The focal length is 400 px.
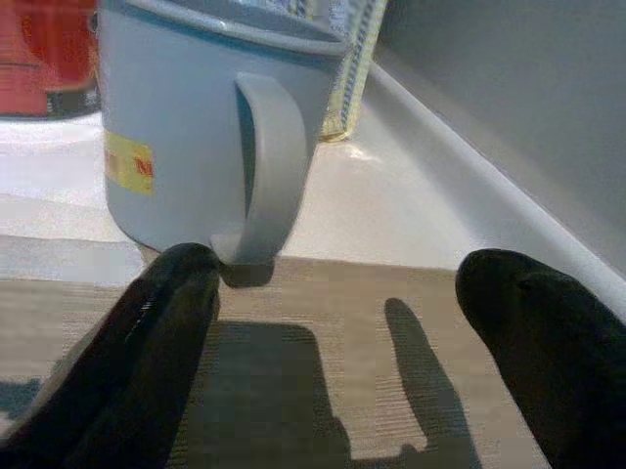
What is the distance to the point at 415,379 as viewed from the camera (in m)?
0.120

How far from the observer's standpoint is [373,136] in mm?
286

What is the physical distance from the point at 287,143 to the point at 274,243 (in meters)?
0.029

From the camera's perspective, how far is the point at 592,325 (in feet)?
0.212

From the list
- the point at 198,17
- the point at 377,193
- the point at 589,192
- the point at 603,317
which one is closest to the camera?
the point at 603,317

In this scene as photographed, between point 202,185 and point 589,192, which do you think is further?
point 589,192

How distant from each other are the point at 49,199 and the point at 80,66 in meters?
0.083

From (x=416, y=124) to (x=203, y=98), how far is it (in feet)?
0.659

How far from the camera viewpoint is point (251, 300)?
12.9 cm

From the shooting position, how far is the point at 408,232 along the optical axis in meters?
0.192

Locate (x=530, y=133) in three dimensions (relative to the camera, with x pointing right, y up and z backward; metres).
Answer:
(0.108, 0.048, -0.195)

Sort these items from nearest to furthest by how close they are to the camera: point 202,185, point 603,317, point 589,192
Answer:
point 603,317 < point 202,185 < point 589,192

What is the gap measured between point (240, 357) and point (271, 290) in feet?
0.095

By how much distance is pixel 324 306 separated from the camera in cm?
13.6

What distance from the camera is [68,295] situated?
0.371ft

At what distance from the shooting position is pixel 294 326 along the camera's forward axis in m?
0.125

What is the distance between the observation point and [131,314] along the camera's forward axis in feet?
0.216

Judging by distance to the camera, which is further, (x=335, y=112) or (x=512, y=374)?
(x=335, y=112)

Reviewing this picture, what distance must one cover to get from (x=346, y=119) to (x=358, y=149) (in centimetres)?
2.1

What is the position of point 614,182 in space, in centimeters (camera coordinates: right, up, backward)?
(12.0, 1.9, -15.6)

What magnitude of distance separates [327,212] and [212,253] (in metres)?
0.099

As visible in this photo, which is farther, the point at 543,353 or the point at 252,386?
the point at 252,386

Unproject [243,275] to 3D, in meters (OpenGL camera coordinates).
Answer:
(-0.024, -0.016, -0.138)
